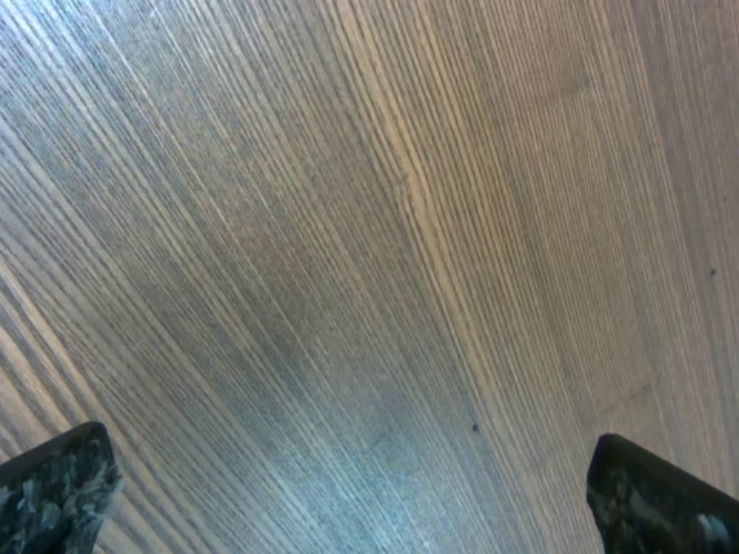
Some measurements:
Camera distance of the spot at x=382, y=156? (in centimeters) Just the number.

18.1

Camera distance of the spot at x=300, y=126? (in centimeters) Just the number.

16.7

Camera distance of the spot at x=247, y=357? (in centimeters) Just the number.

17.8

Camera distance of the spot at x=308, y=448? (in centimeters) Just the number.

19.6

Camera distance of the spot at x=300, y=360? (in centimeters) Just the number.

18.6

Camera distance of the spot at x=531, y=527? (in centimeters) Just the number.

26.2

